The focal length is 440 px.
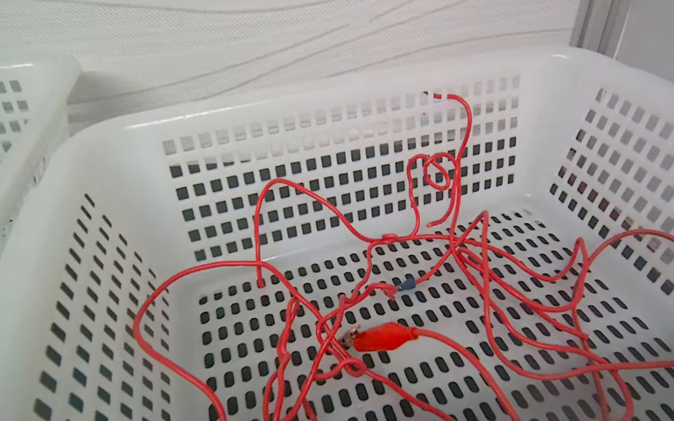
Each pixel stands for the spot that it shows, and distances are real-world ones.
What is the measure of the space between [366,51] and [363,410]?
0.992 feet

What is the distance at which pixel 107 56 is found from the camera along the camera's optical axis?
0.384 metres

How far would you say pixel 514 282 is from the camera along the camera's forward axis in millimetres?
279

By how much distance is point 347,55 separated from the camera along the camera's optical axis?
0.412 m

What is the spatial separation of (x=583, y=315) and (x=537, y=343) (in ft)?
0.152

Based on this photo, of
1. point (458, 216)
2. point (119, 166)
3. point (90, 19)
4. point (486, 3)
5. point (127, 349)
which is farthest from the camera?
point (486, 3)

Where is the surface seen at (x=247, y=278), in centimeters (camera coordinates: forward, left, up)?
(29.8, 5.9, -4.4)

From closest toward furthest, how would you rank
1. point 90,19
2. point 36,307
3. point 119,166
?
point 36,307 < point 119,166 < point 90,19

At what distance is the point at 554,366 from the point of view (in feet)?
0.759

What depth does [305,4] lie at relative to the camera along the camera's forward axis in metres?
0.383

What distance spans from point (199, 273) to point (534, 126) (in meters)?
0.267

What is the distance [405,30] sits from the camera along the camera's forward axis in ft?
1.333

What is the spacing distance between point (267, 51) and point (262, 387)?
27.8 cm

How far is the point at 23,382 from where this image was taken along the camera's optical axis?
0.474 feet

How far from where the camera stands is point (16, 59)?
0.349 meters

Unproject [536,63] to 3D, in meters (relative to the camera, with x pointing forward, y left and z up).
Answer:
(0.318, -0.146, 0.099)

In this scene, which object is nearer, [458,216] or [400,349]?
[400,349]

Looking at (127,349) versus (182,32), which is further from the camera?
(182,32)

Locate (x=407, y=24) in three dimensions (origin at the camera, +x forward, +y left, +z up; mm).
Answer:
(403, -66, 156)

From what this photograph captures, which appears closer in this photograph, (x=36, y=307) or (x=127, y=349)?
(x=36, y=307)

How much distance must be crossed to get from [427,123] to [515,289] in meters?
0.121

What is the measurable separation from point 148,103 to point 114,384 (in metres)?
0.281

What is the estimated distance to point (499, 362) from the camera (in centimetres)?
23.5
